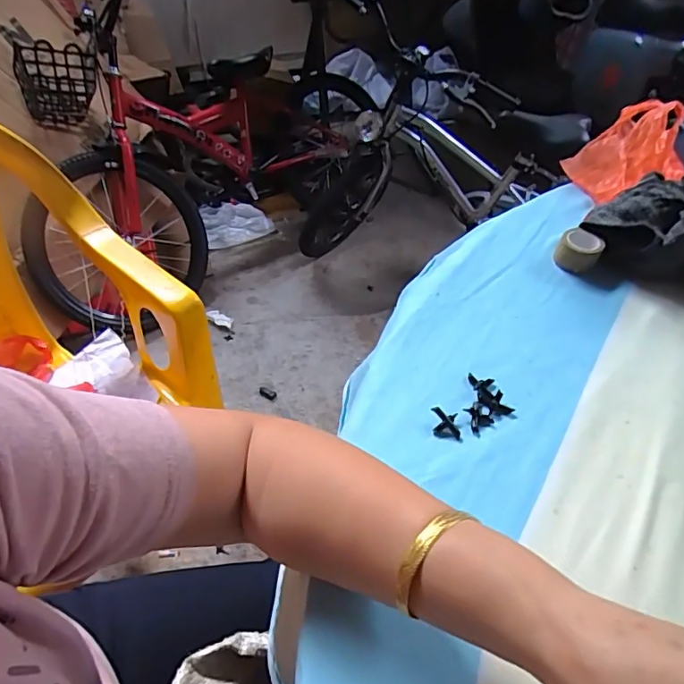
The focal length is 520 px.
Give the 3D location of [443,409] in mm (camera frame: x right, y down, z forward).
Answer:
(74, 49, 381)

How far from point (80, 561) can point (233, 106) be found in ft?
5.426

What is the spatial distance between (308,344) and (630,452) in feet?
4.022

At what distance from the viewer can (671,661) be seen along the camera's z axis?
16.7cm

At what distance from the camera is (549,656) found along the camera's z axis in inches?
7.25

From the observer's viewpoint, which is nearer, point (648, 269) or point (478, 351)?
point (478, 351)

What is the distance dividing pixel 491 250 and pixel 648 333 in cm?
15.5

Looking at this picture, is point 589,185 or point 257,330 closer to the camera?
point 589,185

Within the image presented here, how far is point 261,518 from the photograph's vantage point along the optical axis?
287 mm

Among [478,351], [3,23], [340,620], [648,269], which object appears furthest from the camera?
[3,23]

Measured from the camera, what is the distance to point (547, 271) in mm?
501

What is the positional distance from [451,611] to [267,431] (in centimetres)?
14.3

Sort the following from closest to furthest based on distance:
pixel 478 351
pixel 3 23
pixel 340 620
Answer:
pixel 340 620, pixel 478 351, pixel 3 23

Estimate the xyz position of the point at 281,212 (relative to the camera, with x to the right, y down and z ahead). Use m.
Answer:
(-0.239, -0.503, 2.012)

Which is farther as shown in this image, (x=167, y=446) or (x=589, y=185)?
(x=589, y=185)

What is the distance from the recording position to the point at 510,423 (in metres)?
0.382

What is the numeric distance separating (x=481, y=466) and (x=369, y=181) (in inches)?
55.31

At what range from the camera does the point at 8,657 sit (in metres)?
0.192

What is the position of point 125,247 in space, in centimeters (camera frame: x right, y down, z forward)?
(-36.1, -15.7, 84.8)

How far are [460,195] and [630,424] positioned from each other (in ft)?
4.469

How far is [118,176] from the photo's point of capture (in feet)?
4.871

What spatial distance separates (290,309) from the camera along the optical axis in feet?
5.478

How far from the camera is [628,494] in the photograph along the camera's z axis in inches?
13.68
